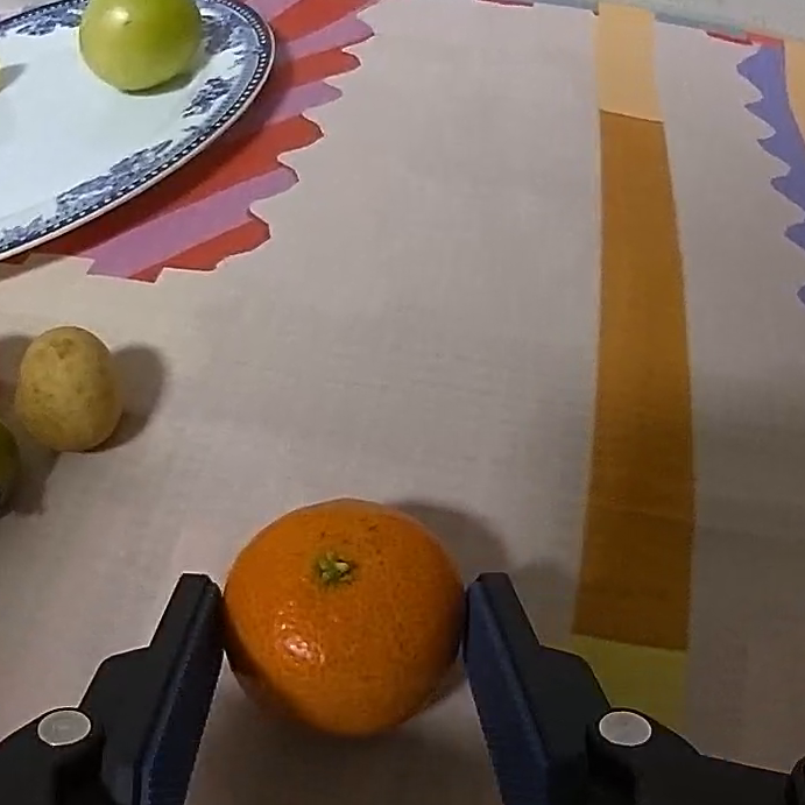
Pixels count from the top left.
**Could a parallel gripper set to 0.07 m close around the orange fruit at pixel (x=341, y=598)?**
yes

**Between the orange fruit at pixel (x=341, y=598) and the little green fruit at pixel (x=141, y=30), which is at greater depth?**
the little green fruit

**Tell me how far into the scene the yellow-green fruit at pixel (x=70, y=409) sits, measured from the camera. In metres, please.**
approximately 0.150 m

